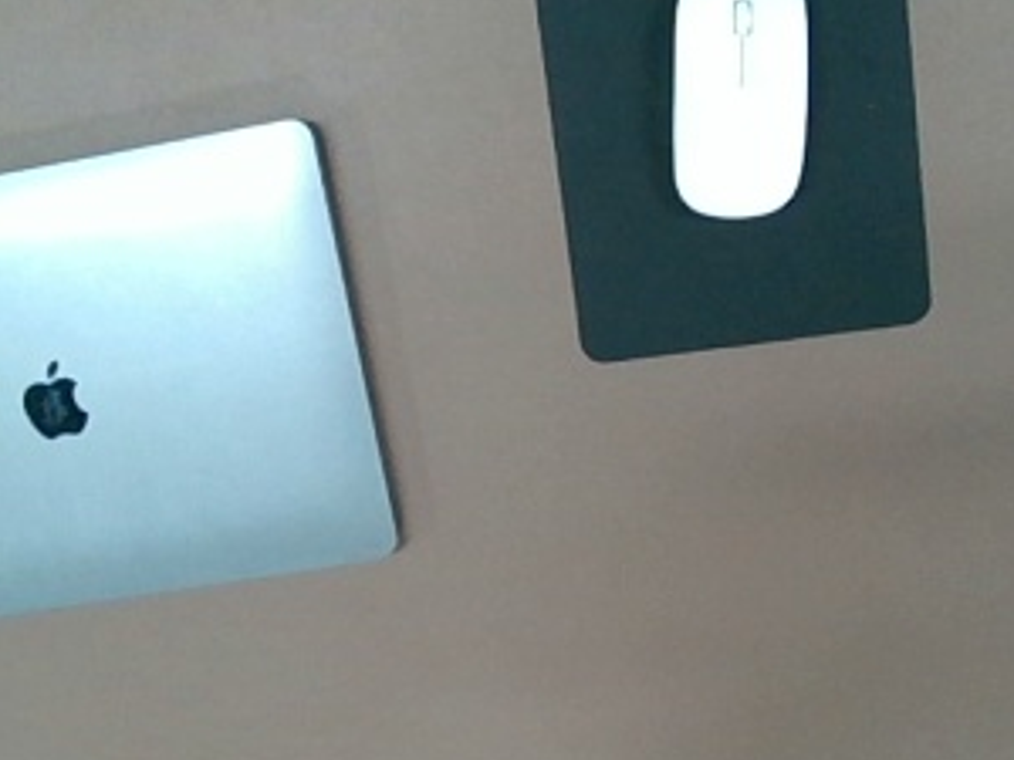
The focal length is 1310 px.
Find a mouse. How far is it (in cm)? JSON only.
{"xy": [741, 89], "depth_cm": 56.7}
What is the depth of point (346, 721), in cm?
67.2
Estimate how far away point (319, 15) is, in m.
0.597
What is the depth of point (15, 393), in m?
0.633
